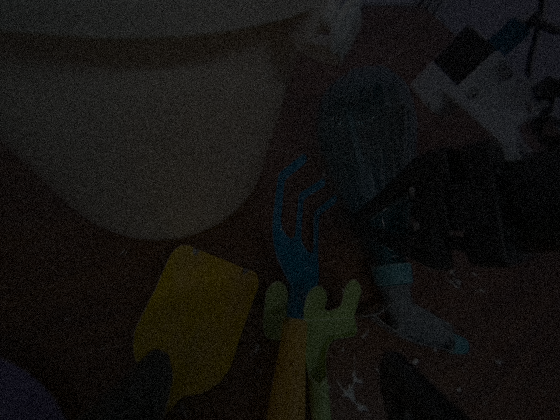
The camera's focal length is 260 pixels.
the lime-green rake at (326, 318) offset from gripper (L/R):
right 0.040 m
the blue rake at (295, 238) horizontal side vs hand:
right
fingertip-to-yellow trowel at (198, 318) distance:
0.109 m
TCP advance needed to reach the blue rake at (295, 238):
0.115 m
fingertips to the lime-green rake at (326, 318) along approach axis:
0.074 m
